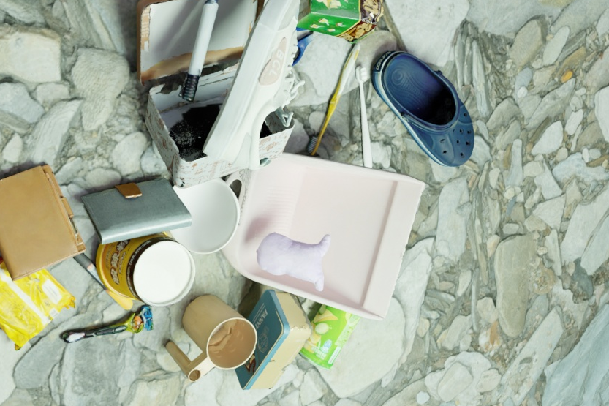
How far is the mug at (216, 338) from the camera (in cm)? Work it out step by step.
Edge pixels: (185, 308), (251, 359)
Physical size ≈ 12.9 cm
Size in pixels = sqrt((251 - 185)^2 + (359 - 308)^2) = 83 px
Focal length ≈ 670 px
Depth = focal length * physical size / size in pixels = 670 * 12.9 / 83 = 104.1 cm
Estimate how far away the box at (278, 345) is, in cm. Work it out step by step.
Edge pixels: (297, 297), (241, 387)
Physical size ≈ 16.6 cm
Size in pixels = sqrt((297 - 241)^2 + (387 - 297)^2) = 106 px
Depth = focal length * physical size / size in pixels = 670 * 16.6 / 106 = 104.9 cm
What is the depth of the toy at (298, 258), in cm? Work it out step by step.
Edge pixels: (256, 250), (328, 250)
Physical size ≈ 10.6 cm
Size in pixels = 328 - 256 = 72 px
Depth = focal length * physical size / size in pixels = 670 * 10.6 / 72 = 98.6 cm
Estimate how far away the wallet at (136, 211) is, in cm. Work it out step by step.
Edge pixels: (91, 221), (183, 202)
Physical size ≈ 13.0 cm
Size in pixels = sqrt((183 - 91)^2 + (221 - 202)^2) = 94 px
Depth = focal length * physical size / size in pixels = 670 * 13.0 / 94 = 92.7 cm
